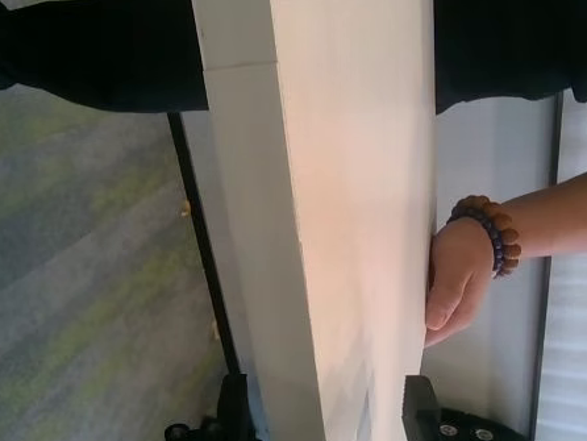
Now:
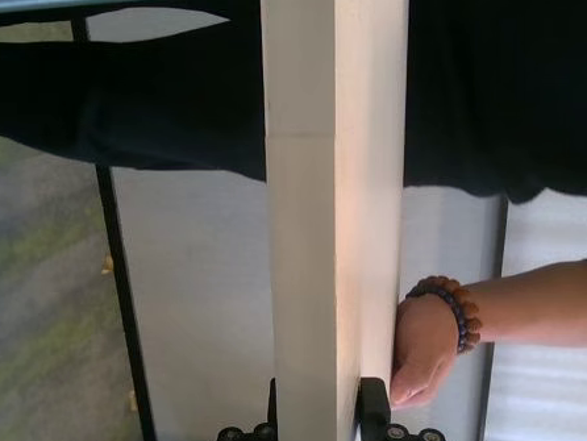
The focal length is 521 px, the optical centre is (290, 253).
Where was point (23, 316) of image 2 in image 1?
[121, 254]
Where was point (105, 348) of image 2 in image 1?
[189, 282]
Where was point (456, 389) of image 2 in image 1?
[514, 303]
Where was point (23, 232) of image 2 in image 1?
[115, 180]
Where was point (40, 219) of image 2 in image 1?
[127, 168]
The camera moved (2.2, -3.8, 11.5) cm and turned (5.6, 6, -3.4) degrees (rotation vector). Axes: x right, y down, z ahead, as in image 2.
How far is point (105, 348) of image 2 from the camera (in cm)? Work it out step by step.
In image 1: (189, 282)
Lens distortion: small
With the camera's turn undone = (189, 282) rotated by (-5.6, -6, 3.4) degrees = (127, 327)
Disparity in x = 127 - 105 = 22 px
Pixels from centre = 127 - 290 = -163 px
Depth = (focal length * move right - pixels from centre * move ahead) / disparity = (521 * 2.2 - (-163) * 11.5) / 22 = (1146.2 - (-1874.5)) / 22 = 3020.7 / 22 = 137.3 cm
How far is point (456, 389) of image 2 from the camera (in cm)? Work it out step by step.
In image 1: (514, 303)
Lens distortion: small
With the camera's turn undone = (514, 303) rotated by (-5.6, -6, 3.4) degrees = (450, 364)
Disparity in y = 364 - 389 = -25 px
Pixels from centre = 364 - 253 = 111 px
Depth = (focal length * move down - pixels from centre * move ahead) / disparity = (521 * (-3.8) - 111 * 11.5) / (-25) = (-1979.8 - 1276.5) / (-25) = -3256.3 / (-25) = 130.3 cm
